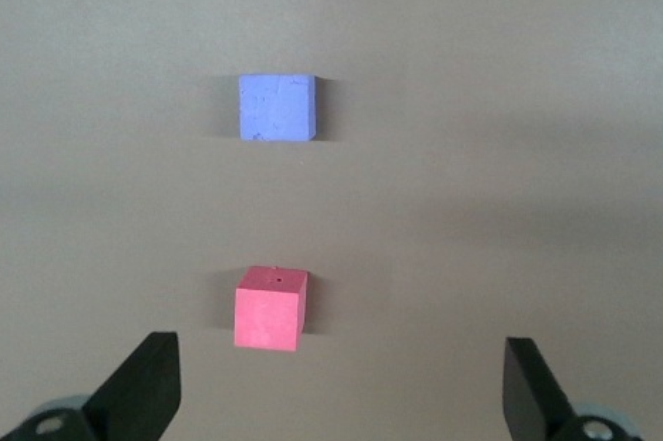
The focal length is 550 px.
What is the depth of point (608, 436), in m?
0.103
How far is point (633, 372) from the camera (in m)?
0.590
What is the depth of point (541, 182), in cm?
56.0
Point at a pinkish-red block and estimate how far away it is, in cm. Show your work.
Location: (269, 310)
Endpoints: (266, 347), (273, 268)
Size in the image = sqrt((273 - 266)^2 + (347 - 268)^2) = 79 px
Actual size: about 7.7 cm
Depth = focal length * actual size / size in the image = 550 * 7.7 / 79 = 53.6 cm
